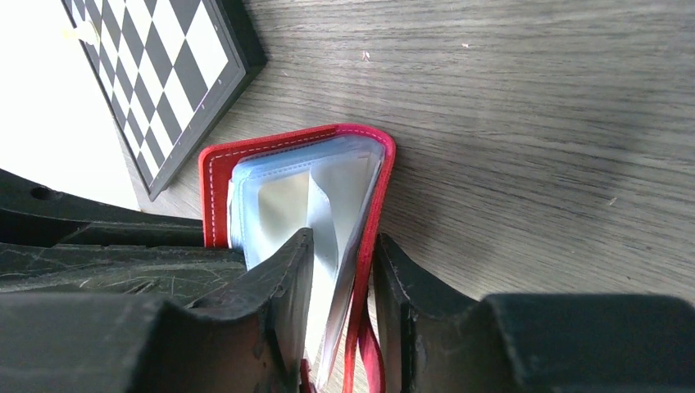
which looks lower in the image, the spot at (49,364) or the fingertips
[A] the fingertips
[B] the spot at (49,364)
B
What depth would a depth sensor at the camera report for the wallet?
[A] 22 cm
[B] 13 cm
B
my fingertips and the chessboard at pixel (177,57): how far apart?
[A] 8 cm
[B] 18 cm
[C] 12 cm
B
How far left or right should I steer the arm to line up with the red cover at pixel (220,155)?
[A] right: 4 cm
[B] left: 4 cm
B
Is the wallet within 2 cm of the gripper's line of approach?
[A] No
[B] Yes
A
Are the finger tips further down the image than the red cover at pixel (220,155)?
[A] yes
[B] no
A
